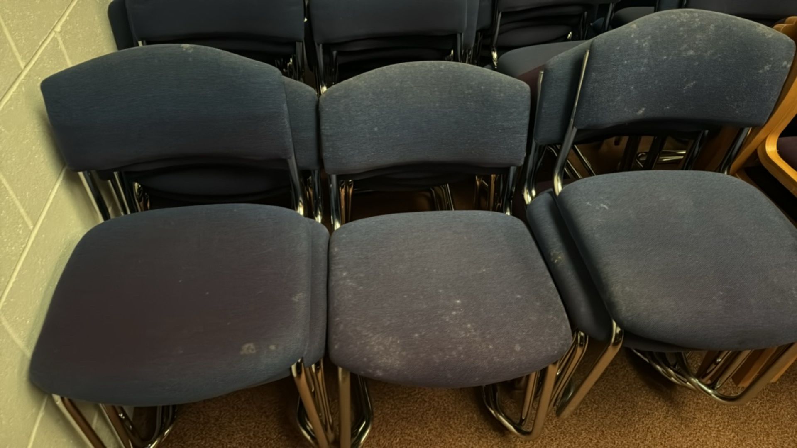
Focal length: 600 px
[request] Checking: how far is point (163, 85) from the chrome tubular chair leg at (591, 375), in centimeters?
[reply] 95.4 centimeters
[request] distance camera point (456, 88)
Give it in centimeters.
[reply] 115.8 centimeters
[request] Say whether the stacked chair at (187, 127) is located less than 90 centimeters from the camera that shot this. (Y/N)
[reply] N
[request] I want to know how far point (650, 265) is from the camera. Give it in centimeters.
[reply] 105.9 centimeters
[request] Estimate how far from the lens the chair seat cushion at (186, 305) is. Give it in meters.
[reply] 0.991 meters
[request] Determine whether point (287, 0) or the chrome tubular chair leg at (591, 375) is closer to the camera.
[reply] the chrome tubular chair leg at (591, 375)
